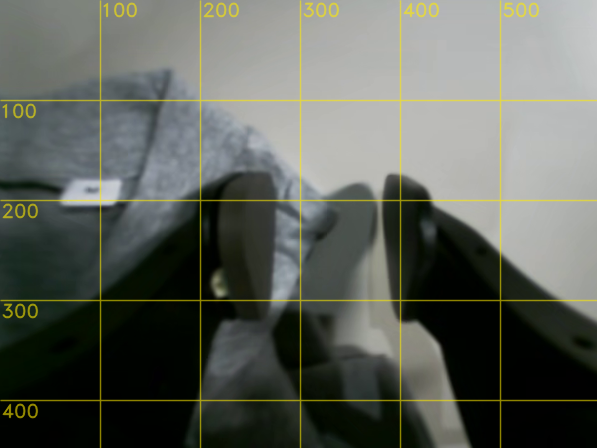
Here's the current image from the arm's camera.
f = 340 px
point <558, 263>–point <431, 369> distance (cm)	6
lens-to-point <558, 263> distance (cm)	11
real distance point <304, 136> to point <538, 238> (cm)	9
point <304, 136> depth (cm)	13
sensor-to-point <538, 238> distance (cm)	11
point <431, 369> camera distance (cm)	12
